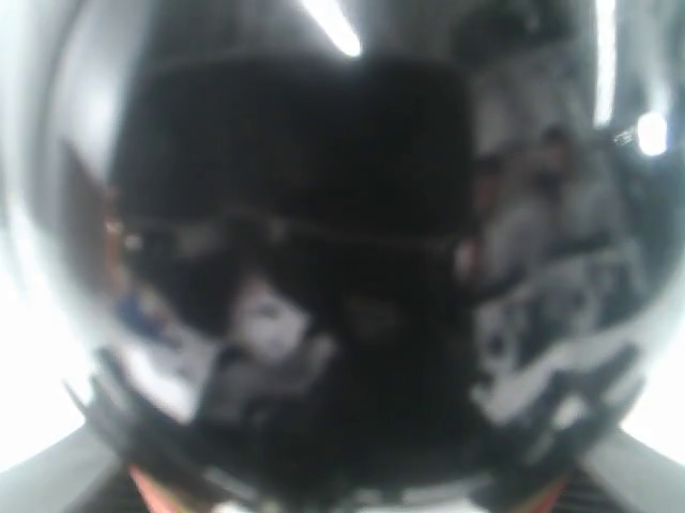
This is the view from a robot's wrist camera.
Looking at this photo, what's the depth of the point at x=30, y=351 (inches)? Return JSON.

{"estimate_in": 8.9}

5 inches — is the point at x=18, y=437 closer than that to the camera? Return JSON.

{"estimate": false}

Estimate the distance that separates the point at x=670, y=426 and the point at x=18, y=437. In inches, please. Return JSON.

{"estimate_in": 9.4}

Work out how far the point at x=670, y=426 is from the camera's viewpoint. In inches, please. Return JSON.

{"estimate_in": 7.7}

